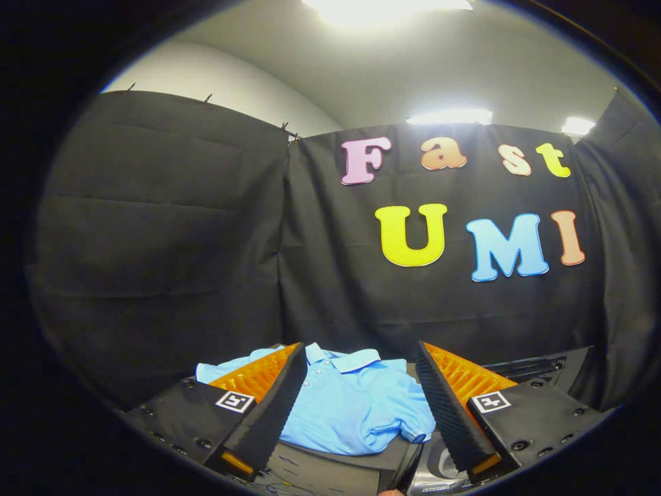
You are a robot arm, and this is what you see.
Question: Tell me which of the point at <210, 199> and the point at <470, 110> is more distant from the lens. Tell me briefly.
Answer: the point at <470, 110>

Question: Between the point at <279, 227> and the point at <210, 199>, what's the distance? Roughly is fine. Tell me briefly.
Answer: 0.37m or so.

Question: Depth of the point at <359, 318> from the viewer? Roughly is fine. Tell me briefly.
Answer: Close to 0.93m.

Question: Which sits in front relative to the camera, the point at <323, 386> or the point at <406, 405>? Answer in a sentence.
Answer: It looks like the point at <406, 405> is nearer.

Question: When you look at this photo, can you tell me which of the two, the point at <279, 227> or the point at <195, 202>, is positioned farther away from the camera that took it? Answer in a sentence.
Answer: The point at <279, 227> is deeper.

